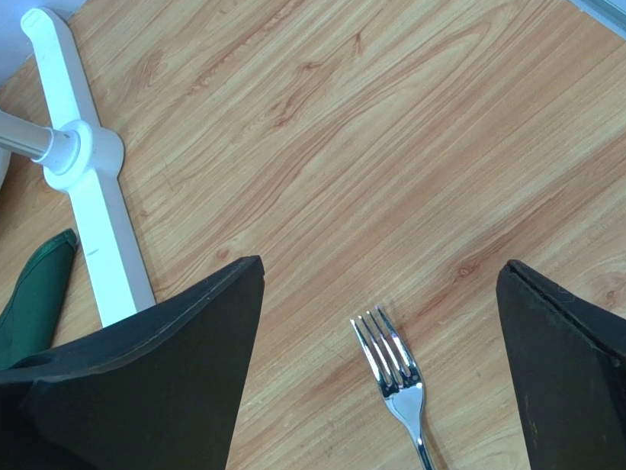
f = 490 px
**Question:** In a straight line, how far is the fork seen at x=396, y=371 from the fingertips in inches?
**Answer:** ~4.8 inches

